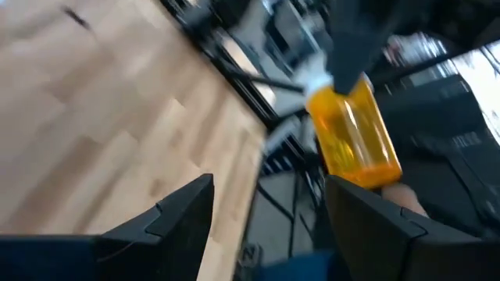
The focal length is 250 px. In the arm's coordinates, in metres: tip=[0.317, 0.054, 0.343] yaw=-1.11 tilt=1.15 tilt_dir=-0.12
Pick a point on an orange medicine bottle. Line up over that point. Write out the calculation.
Orange medicine bottle: at (356, 109)
Where the gripper would land: (33, 249)
Offset right in the picture ≈ 0.076 m
Offset up in the picture ≈ 0.075 m
Picture right, in the arm's axes = (cos(yaw), sin(yaw)) = (cos(-1.11), sin(-1.11)) = (0.445, -0.896)
Picture up, in the arm's axes = (-sin(yaw), cos(yaw)) = (0.896, 0.445)
Move = offset right * picture right + offset up * picture up = 0.076 * (0.445, -0.896) + 0.075 * (0.896, 0.445) = (0.101, -0.035) m
Target = tip + move = (0.317, 0.054) + (0.101, -0.035) = (0.418, 0.019) m
Length of the move = sqrt(0.101^2 + (-0.035)^2) = 0.107 m
Lined up already (within 0.02 m)? 0.107 >= 0.02, so no
